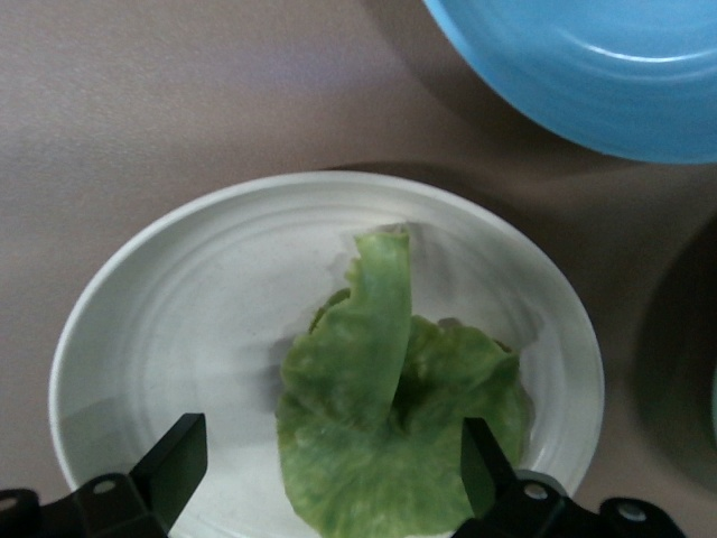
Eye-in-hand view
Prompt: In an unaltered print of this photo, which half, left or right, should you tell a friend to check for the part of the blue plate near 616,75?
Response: right

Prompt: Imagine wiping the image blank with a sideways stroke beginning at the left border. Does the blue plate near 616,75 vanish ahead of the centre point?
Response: no

